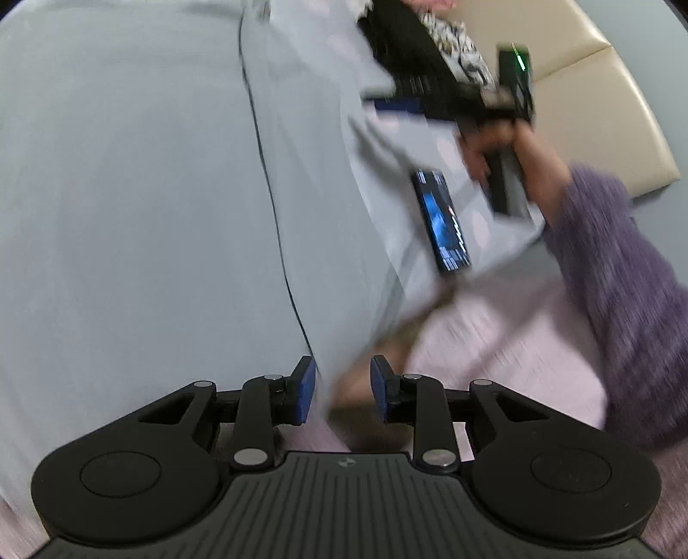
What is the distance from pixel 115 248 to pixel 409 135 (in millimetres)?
441

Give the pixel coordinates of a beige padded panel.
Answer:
(602, 86)

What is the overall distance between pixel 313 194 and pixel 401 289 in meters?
0.143

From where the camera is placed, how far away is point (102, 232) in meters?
0.171

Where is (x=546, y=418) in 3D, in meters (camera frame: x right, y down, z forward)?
(0.052, 0.034, 0.067)

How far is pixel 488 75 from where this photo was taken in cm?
84.3

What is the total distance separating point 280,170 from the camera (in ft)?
0.928

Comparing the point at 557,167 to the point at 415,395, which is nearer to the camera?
the point at 415,395

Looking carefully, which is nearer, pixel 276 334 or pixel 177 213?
pixel 177 213

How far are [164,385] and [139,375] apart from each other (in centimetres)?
1.9

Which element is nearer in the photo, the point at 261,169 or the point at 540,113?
the point at 261,169

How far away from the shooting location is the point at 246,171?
0.259 metres

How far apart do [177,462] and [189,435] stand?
1.0cm

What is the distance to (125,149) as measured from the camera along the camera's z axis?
0.189m

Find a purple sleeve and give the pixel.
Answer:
(610, 267)

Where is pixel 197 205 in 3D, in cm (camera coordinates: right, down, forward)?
(-11.5, -6.4, 22.4)

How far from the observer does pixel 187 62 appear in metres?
0.237

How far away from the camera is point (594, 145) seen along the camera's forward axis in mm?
713

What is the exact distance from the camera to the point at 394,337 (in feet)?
1.108
